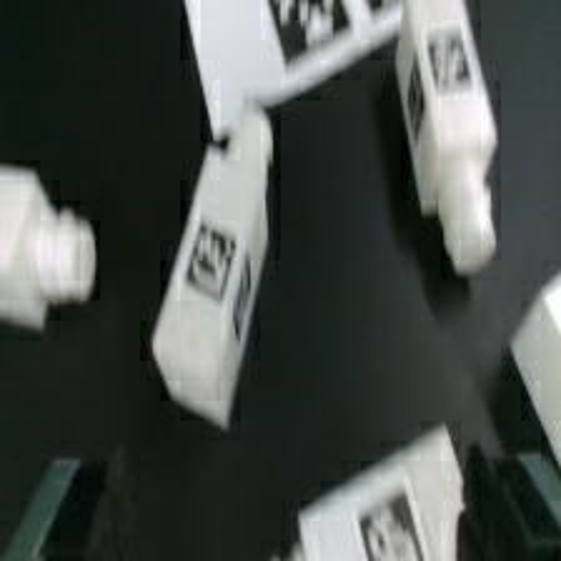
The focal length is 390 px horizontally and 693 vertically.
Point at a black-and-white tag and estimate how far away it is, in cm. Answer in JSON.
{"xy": [214, 254], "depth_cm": 18.3}
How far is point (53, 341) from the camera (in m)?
0.209
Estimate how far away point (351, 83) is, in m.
0.247
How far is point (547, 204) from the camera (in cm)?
21.6
